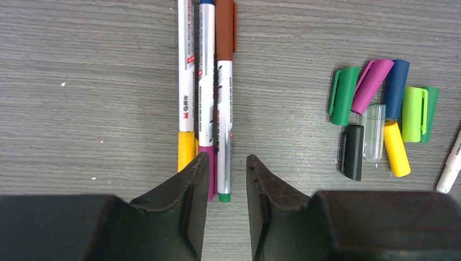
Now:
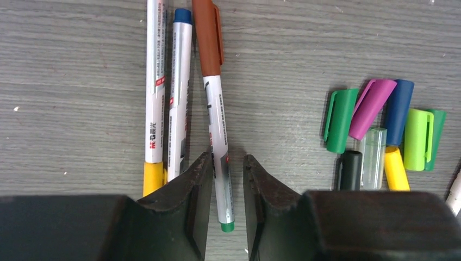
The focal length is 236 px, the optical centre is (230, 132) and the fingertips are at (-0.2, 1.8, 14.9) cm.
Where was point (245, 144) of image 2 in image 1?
[258, 117]
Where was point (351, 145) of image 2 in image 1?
[354, 120]
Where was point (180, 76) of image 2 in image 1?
[207, 54]
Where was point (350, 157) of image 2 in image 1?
[353, 131]
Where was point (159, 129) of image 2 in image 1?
[191, 101]
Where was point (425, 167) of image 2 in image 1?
[421, 139]
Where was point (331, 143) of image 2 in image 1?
[335, 117]
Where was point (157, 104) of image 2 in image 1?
[189, 79]
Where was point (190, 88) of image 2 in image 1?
[214, 67]
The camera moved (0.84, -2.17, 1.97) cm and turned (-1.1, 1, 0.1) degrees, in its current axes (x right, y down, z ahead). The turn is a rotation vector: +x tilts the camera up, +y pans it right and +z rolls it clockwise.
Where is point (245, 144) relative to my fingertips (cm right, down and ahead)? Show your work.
In image 1: (258, 117)
Lens distortion: small
With the camera's turn undone = (258, 117) rotated by (1.1, -1, -0.1) degrees = (254, 112)
Shift in y = 112 - 144 = -32 px
Pixels from centre = 112 - 132 = -20 px
Depth = (focal length · move down - pixels from centre · move ahead) / shift = (236 · (-2.17) - (-20) · 1.97) / (-32) = (-512.12 - (-39.4)) / (-32) = -472.72 / (-32) = 14.8 cm
Right of the camera = (x - centre x) · depth / focal length = (245 - 230) · 14.8 / 236 = 0.9 cm
Down from the camera = (y - centre y) · depth / focal length = (144 - 132) · 14.8 / 236 = 0.8 cm
Offset = (right, down, depth) - fingertips = (0.9, 0.8, 14.8) - (-0.2, 1.8, 14.9) = (1.1, -1.0, -0.1) cm
Would the fingertips close on that exact spot? maybe
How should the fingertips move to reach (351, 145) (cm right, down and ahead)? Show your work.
In image 1: (354, 120)
Lens distortion: small
With the camera's turn undone = (354, 120) rotated by (1.1, -1, -0.1) degrees = (349, 115)
Shift in y = 115 - 145 = -30 px
Pixels from centre = 115 - 132 = -17 px
Depth = (focal length · move down - pixels from centre · move ahead) / shift = (236 · (-2.17) - (-17) · 1.97) / (-30) = (-512.12 - (-33.49)) / (-30) = -478.63 / (-30) = 16.0 cm
Right of the camera = (x - centre x) · depth / focal length = (351 - 230) · 16.0 / 236 = 8.2 cm
Down from the camera = (y - centre y) · depth / focal length = (145 - 132) · 16.0 / 236 = 0.9 cm
Offset = (right, down, depth) - fingertips = (8.2, 0.9, 16.0) - (-0.2, 1.8, 14.9) = (8.4, -0.9, 1.1) cm
Would the fingertips close on that exact spot? no
